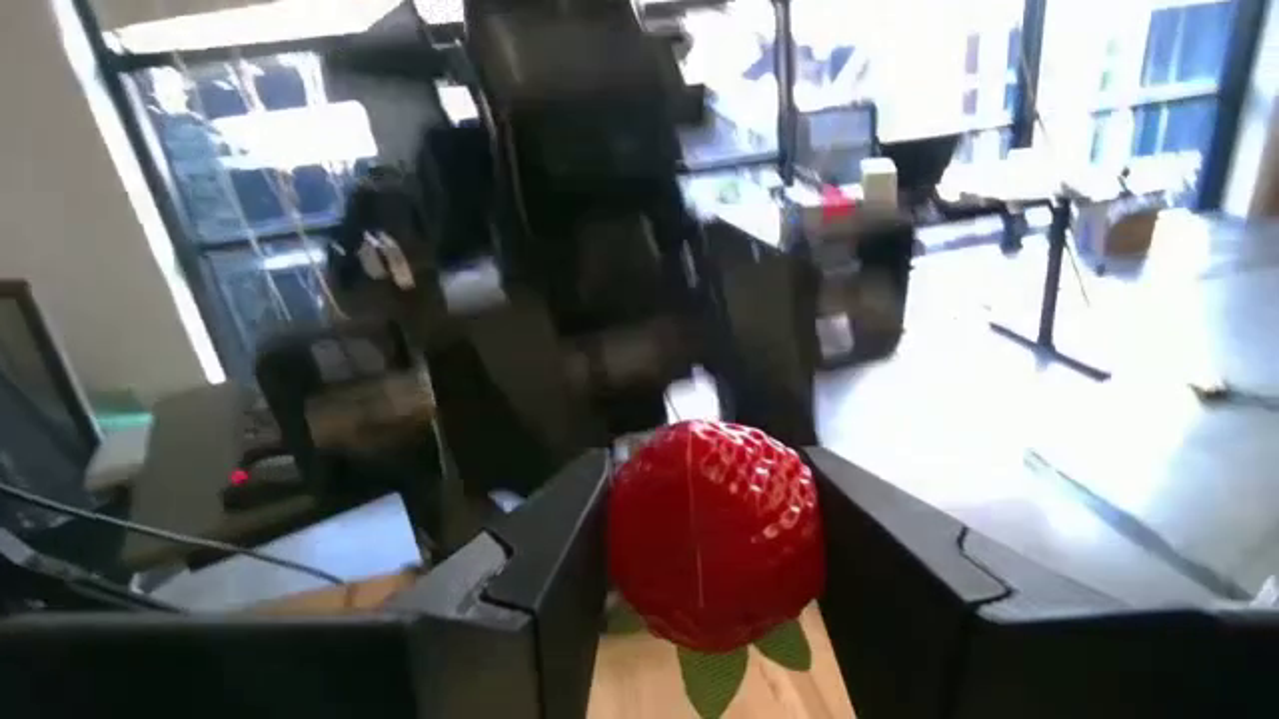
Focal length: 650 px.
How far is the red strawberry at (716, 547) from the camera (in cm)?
8.6
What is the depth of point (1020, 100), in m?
3.902
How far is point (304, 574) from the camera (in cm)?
80.1
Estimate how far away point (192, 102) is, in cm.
308.7
